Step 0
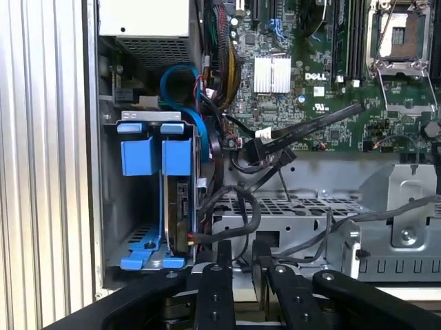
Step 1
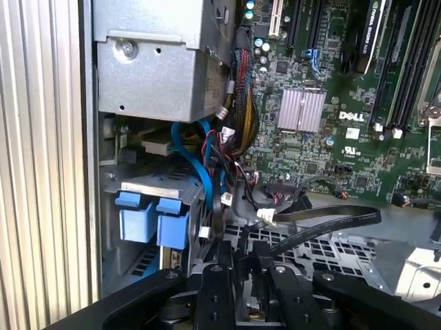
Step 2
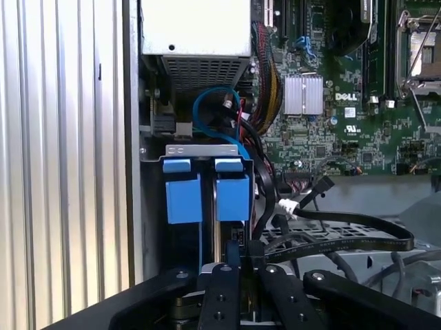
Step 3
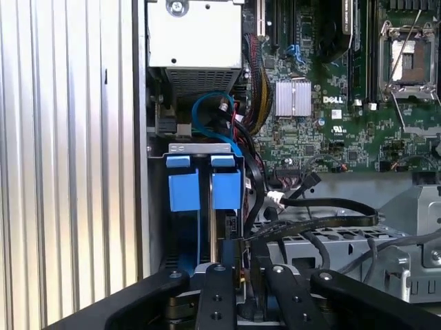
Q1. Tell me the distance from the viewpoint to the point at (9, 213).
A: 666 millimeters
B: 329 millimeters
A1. B: 329 millimeters

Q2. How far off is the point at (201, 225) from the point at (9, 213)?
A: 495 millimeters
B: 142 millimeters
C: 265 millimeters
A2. C: 265 millimeters

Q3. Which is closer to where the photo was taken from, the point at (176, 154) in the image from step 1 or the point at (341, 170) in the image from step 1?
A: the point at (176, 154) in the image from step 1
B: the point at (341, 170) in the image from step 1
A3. A: the point at (176, 154) in the image from step 1

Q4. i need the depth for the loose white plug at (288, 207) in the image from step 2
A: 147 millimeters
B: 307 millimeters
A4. B: 307 millimeters

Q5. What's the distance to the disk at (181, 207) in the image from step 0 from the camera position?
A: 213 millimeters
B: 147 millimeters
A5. A: 213 millimeters

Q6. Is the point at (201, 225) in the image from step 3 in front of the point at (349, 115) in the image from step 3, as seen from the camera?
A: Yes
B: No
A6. A: Yes

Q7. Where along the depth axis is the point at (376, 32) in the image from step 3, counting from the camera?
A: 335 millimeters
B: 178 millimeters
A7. A: 335 millimeters

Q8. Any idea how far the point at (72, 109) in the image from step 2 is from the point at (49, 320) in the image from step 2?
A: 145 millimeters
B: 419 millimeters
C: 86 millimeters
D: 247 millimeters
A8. D: 247 millimeters

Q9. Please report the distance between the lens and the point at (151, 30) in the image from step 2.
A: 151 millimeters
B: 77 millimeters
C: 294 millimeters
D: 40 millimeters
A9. A: 151 millimeters

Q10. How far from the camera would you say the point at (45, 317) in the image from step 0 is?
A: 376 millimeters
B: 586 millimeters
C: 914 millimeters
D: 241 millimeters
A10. A: 376 millimeters

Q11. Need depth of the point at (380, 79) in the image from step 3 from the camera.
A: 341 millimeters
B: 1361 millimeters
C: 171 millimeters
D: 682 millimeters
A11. A: 341 millimeters

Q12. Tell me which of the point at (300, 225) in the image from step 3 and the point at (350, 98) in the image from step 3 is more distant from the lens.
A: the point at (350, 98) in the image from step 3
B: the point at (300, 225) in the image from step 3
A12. A: the point at (350, 98) in the image from step 3

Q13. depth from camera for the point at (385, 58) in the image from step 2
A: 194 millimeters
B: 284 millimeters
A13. B: 284 millimeters

